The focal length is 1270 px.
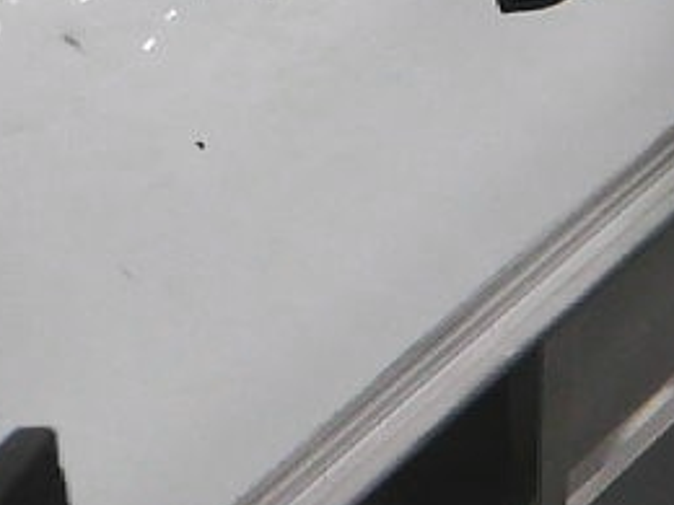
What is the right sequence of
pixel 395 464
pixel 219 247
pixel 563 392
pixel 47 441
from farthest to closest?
1. pixel 563 392
2. pixel 395 464
3. pixel 219 247
4. pixel 47 441

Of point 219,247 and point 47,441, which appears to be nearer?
point 47,441

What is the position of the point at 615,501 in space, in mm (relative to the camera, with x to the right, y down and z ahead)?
(240, 213, 1111)

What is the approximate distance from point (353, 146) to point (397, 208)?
1.9cm

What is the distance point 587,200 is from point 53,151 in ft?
0.426

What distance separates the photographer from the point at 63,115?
253 millimetres

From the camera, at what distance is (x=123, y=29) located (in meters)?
0.254

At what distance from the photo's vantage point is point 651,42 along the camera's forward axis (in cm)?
30.7

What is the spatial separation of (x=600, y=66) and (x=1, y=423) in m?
0.157

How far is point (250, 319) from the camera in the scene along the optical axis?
0.915 feet

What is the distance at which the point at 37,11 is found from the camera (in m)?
0.246

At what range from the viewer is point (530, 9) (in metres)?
0.291

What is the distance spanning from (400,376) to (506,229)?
43 mm

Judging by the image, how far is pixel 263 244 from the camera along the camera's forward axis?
10.88 inches

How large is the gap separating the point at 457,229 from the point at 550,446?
0.286 metres

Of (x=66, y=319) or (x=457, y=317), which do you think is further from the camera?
(x=457, y=317)

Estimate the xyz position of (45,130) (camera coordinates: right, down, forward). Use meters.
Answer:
(-0.057, -0.024, 0.252)

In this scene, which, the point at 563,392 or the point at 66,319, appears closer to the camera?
the point at 66,319

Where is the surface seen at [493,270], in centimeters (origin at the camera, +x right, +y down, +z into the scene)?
(3.7, 0.4, 30.3)

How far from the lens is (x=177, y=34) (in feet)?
0.849

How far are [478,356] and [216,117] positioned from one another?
0.283 ft

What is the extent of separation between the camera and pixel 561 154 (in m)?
0.303

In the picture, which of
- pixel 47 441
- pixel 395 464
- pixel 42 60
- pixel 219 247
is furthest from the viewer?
pixel 395 464
